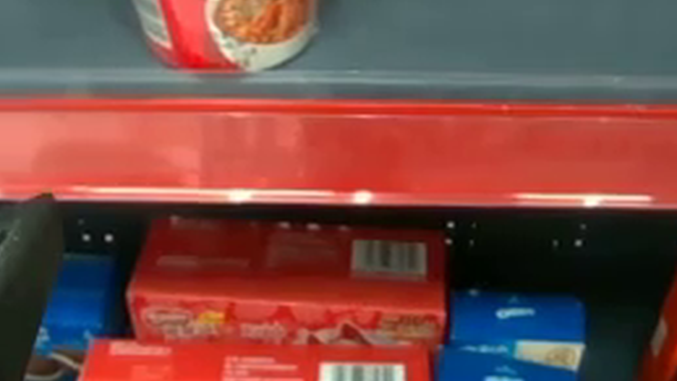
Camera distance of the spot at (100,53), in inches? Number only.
13.7
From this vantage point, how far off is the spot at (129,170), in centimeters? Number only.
34.4
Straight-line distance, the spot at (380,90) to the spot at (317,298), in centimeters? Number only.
28.1
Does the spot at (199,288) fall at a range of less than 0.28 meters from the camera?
no
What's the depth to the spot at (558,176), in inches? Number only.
13.6
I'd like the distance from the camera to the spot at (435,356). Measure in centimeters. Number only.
58.8
